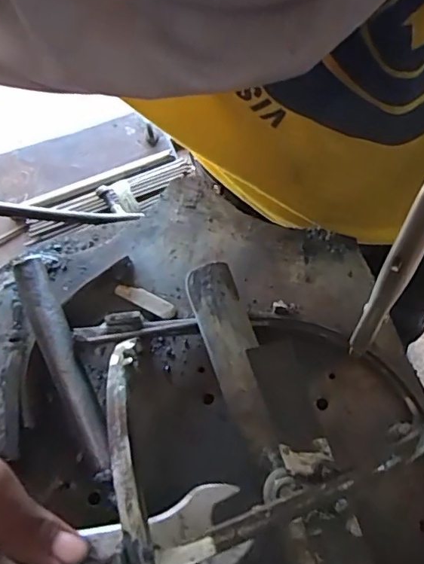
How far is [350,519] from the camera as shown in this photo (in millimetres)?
250

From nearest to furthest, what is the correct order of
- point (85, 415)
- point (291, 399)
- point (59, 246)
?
1. point (291, 399)
2. point (85, 415)
3. point (59, 246)

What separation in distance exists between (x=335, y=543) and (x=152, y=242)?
0.24 m

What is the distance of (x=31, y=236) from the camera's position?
72.8 cm

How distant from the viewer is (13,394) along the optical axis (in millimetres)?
370

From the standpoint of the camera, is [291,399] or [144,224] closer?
[291,399]

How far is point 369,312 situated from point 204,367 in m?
0.13

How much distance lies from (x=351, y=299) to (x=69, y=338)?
19.8cm

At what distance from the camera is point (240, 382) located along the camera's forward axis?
32.1 cm

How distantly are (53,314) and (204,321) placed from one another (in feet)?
0.34

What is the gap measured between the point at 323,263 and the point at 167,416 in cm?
15.6

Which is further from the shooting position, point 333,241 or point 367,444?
point 333,241

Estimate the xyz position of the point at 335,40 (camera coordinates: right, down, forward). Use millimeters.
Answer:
(47, -93, 188)

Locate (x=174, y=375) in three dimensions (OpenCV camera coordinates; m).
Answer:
(-0.025, 0.064, 0.374)

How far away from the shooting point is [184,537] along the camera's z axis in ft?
0.89

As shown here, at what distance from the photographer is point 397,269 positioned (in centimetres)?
26.7

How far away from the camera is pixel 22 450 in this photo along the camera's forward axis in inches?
14.30

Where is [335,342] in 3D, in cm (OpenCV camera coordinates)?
(8.9, 4.2, 36.4)

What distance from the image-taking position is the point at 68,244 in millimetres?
434

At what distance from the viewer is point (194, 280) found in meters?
0.34

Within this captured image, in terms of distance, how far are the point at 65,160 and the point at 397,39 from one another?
0.65 meters

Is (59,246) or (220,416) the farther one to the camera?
(59,246)

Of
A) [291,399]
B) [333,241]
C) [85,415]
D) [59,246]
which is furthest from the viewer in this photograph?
[59,246]
